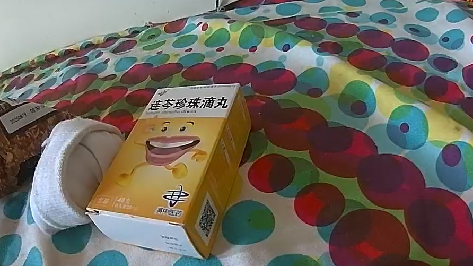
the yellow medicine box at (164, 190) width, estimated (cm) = 6
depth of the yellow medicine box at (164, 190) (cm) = 13
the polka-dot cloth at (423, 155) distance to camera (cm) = 13
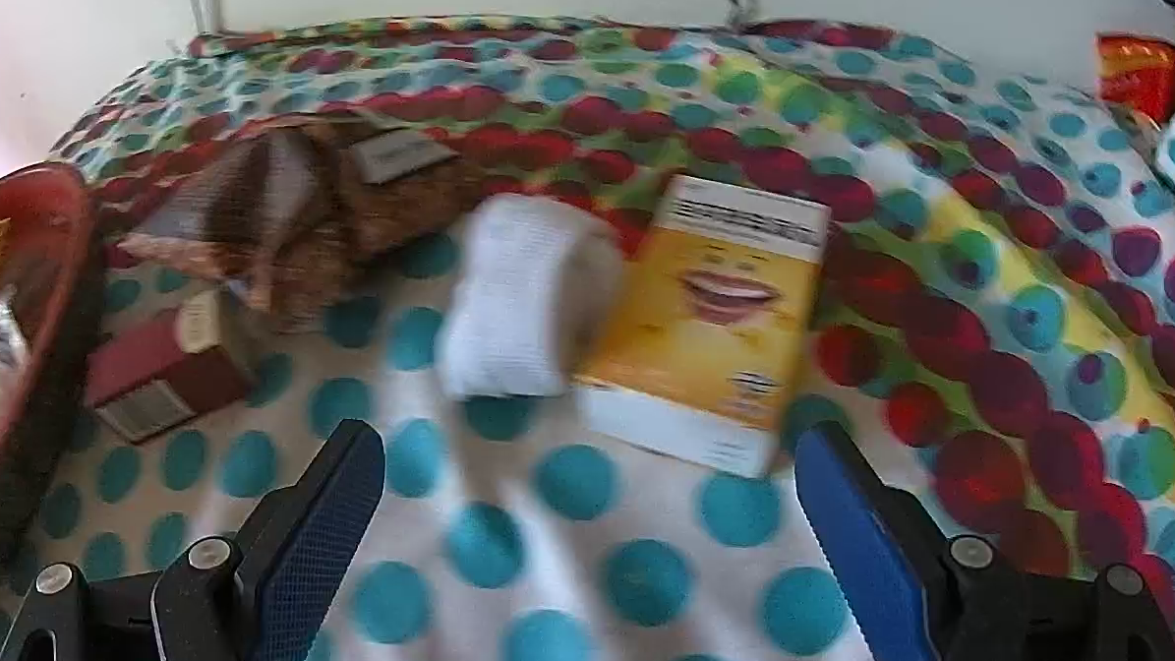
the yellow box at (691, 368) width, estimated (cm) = 5
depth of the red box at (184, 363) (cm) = 17
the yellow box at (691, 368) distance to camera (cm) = 15
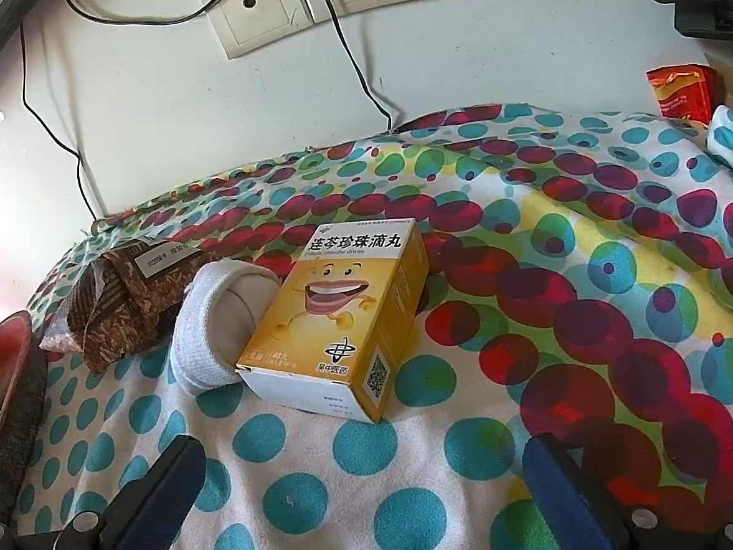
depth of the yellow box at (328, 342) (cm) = 13
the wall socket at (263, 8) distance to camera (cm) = 22
